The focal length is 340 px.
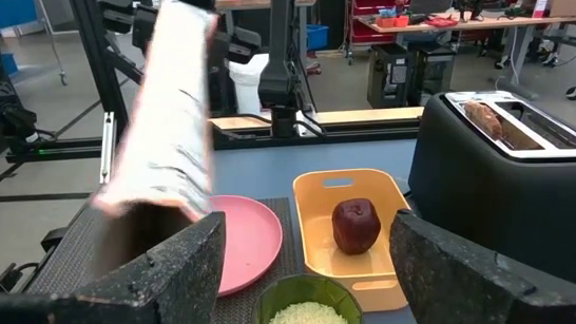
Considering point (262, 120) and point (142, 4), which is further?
point (262, 120)

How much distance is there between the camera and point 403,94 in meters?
2.98

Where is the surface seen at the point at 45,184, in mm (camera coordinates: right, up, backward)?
(-1634, -149, -2198)

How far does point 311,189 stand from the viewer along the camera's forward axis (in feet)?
1.69

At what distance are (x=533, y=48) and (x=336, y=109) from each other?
247.4 centimetres

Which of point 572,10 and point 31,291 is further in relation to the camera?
point 572,10

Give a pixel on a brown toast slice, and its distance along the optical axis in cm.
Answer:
(486, 117), 40.3 cm

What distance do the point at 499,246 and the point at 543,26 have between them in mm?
4205

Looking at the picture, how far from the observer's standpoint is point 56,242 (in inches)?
19.94

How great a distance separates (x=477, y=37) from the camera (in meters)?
4.31

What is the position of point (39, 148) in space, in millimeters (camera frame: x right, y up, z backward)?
(-568, 32, -744)

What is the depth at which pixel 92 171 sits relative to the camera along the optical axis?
232.5cm

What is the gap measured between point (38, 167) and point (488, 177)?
2.90 m

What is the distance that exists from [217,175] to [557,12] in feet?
11.51

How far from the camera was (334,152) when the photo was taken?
0.72 meters

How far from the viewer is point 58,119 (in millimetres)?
2990

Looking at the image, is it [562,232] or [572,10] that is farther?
[572,10]

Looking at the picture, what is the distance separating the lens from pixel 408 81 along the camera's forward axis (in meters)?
2.94
